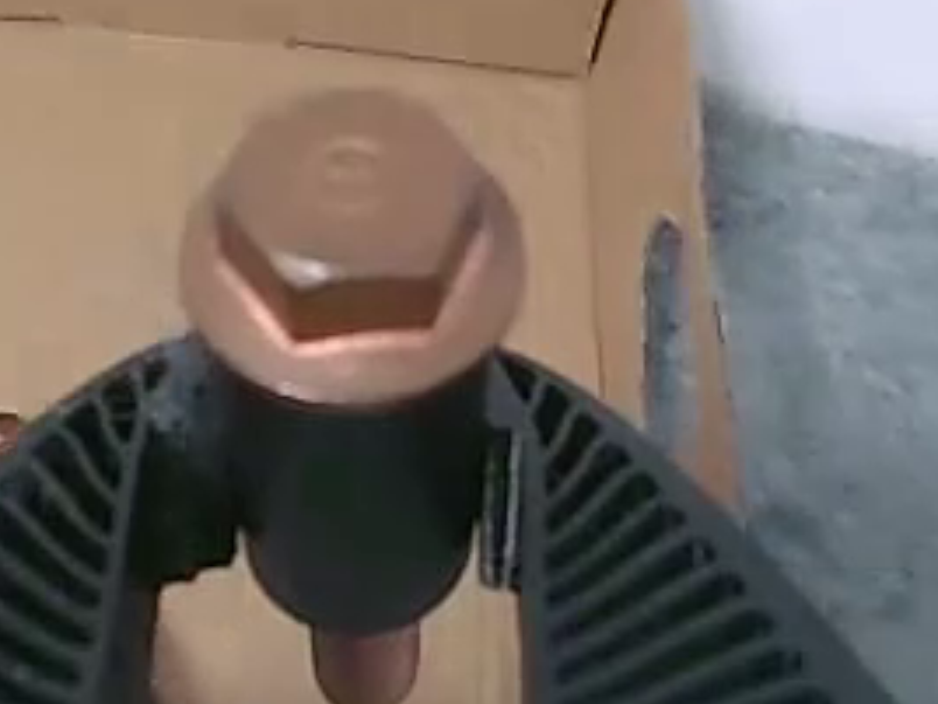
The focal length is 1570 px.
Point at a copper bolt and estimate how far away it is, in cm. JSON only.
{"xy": [351, 243], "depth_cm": 10.3}
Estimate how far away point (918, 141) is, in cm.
36.0
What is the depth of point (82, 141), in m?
0.34
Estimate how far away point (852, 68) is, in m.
0.35
